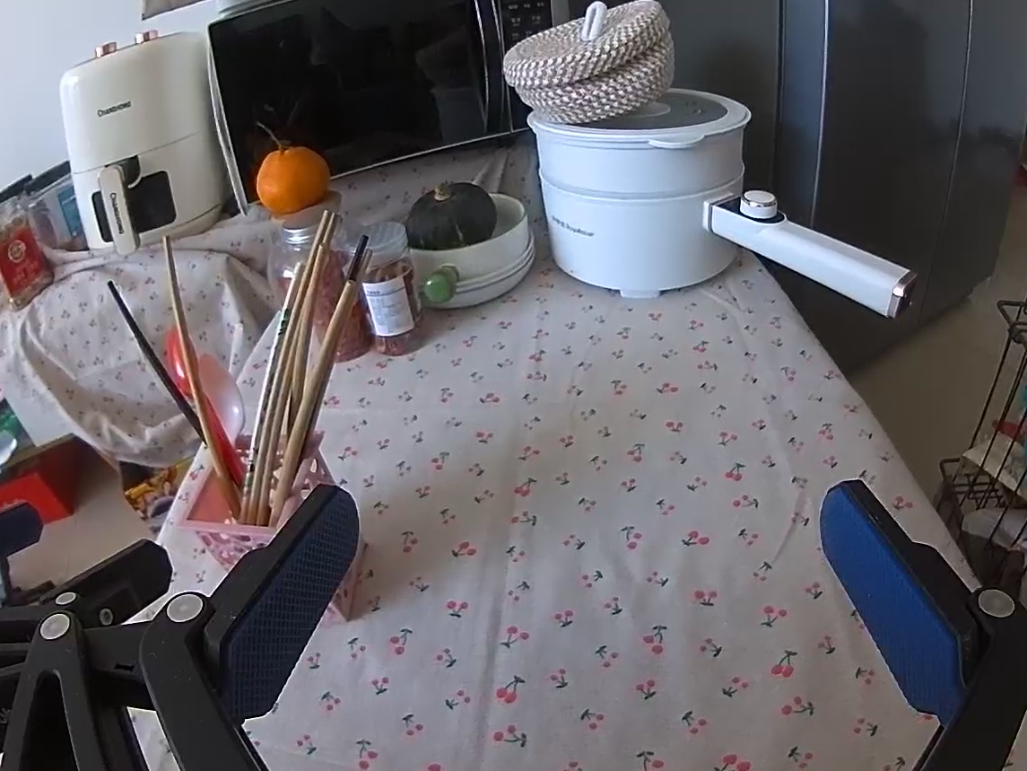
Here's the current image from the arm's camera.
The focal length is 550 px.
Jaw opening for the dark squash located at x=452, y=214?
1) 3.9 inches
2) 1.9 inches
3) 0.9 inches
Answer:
1
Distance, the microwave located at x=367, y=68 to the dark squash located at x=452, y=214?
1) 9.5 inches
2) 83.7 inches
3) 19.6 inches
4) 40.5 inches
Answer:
1
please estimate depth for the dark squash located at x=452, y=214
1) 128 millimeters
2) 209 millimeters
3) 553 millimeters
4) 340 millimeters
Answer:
3
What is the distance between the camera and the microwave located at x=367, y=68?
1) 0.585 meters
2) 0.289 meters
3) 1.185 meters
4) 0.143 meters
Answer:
1
